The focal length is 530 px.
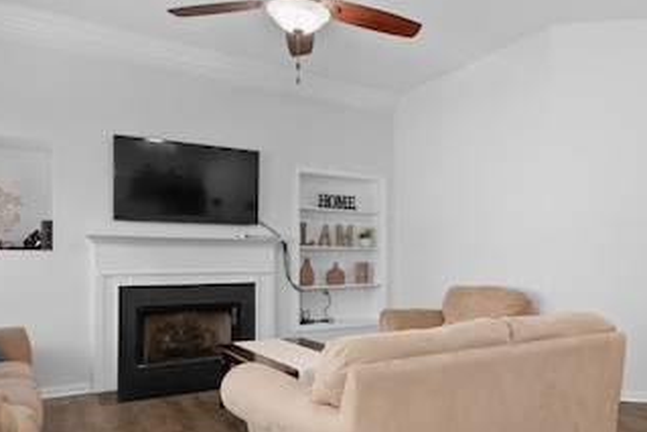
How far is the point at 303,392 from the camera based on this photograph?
6.13ft

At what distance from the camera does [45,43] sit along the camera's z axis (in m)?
4.81

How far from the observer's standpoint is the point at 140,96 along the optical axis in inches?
200

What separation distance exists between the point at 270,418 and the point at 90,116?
3764 mm

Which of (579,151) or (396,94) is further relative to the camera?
(396,94)

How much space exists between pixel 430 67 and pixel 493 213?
1625 mm

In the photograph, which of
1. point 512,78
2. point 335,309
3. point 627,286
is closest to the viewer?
point 627,286

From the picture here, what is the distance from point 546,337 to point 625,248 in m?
2.53

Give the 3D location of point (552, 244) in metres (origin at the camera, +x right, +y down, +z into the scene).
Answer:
(1.93, 0.24, 4.20)

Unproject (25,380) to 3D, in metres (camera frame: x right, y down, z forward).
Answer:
(-1.58, 0.91, 3.14)

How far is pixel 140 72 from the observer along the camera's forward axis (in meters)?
5.10

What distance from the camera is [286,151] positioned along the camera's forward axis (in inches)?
223

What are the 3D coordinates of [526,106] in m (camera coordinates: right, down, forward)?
(1.80, -0.95, 4.56)

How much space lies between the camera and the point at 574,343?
2.00 metres

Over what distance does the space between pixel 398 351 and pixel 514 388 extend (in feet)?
1.79

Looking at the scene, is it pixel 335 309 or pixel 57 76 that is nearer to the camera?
pixel 57 76

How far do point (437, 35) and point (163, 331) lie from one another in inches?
138

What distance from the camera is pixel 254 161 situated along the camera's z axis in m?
5.43

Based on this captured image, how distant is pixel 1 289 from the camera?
451cm

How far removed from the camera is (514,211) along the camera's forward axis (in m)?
4.60

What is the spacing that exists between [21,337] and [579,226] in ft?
13.5

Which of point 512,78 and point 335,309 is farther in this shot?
point 335,309

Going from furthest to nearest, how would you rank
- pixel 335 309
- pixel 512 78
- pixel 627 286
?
pixel 335 309 → pixel 512 78 → pixel 627 286
